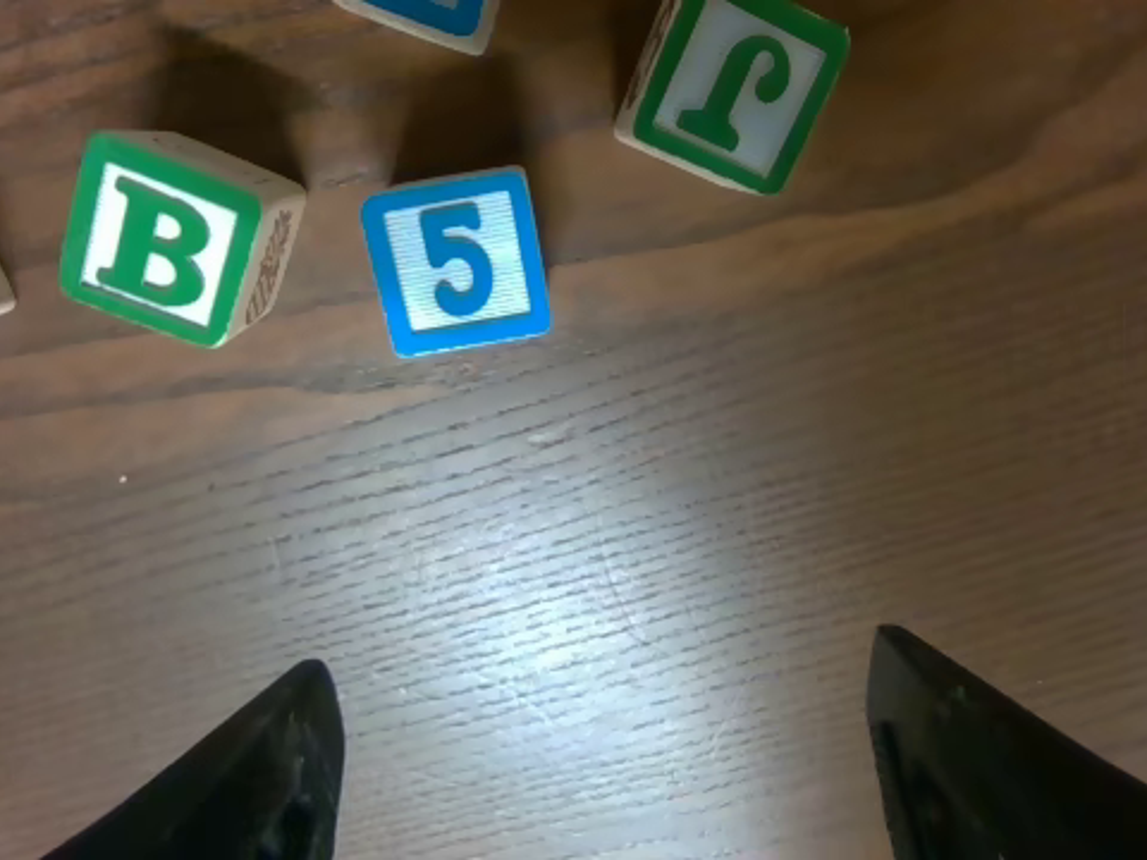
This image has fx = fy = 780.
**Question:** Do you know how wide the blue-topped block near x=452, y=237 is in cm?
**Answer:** I'd say 3.0 cm.

